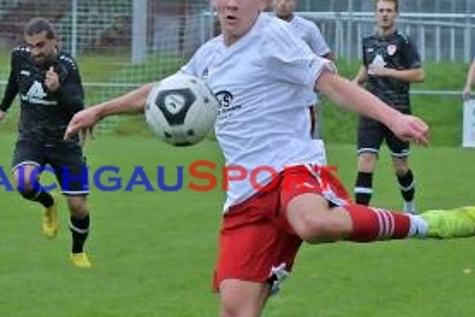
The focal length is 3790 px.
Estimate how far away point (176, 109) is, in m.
14.49
